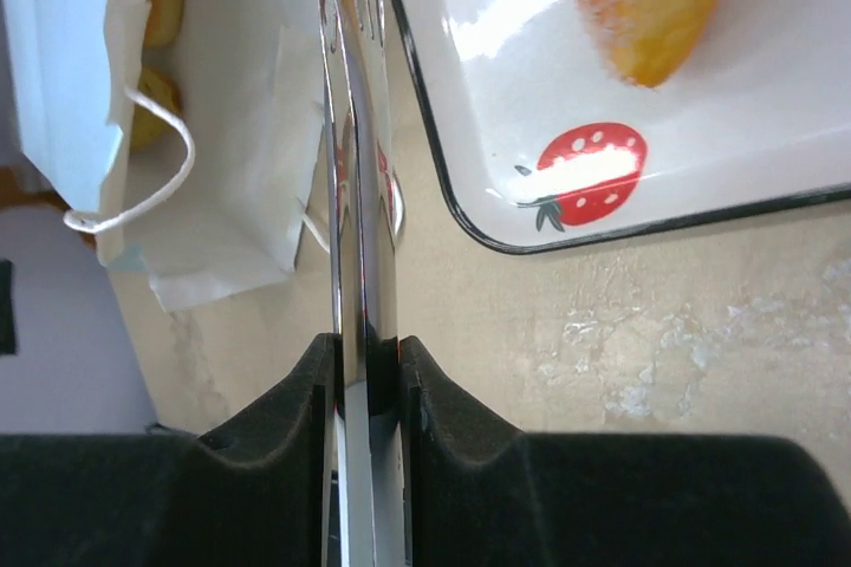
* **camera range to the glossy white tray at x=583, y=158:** 24 cm.
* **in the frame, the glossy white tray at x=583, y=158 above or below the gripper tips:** Above.
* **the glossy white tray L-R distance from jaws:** Right 10 cm.
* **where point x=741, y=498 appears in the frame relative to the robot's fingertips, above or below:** Below.
